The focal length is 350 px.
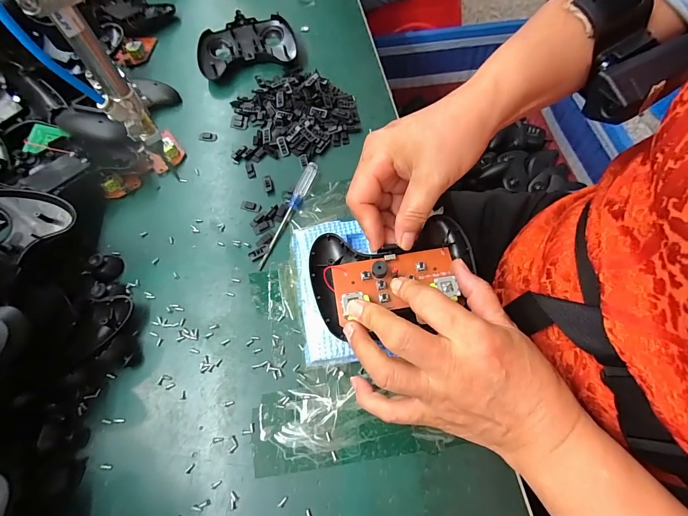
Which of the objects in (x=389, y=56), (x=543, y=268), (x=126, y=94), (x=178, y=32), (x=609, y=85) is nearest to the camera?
(x=126, y=94)

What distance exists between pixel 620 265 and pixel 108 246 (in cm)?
42.0

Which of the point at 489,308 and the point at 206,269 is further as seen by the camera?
the point at 206,269

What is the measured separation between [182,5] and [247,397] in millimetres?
573

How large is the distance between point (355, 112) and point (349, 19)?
0.609 ft

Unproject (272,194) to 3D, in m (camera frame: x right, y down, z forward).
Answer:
(-0.071, -0.064, 0.349)

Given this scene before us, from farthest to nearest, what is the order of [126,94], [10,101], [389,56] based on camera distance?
[389,56]
[10,101]
[126,94]

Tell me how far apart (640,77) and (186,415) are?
388 millimetres

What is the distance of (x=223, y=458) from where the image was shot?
9.72 inches

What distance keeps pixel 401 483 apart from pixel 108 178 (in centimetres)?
37.9

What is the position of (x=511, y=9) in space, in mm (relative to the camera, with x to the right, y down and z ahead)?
(867, -1288, 1799)

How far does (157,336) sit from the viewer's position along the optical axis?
0.291 m

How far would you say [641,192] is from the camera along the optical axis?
212 mm

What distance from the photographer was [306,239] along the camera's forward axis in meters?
0.301

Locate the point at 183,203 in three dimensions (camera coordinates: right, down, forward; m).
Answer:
(-0.161, -0.055, 0.350)

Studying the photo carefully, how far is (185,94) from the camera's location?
1.411ft

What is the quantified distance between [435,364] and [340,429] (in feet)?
0.317

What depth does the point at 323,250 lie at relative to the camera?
283mm

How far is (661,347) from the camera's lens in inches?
7.78

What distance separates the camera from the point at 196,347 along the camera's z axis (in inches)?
11.16

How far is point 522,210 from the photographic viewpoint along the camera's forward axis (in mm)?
426

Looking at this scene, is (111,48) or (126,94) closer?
(126,94)
